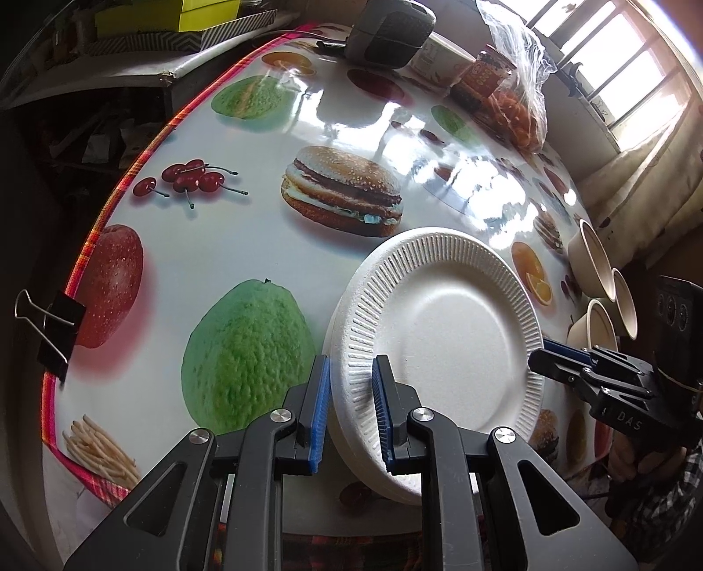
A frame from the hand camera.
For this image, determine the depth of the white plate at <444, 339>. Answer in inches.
About 6 inches

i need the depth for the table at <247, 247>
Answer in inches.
About 6 inches

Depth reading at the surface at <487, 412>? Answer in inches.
About 6 inches

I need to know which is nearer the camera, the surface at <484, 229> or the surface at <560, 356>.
The surface at <560, 356>

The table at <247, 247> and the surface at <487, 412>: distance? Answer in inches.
About 7 inches

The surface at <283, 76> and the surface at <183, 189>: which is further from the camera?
The surface at <283, 76>

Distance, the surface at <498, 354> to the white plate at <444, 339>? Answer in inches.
About 2 inches

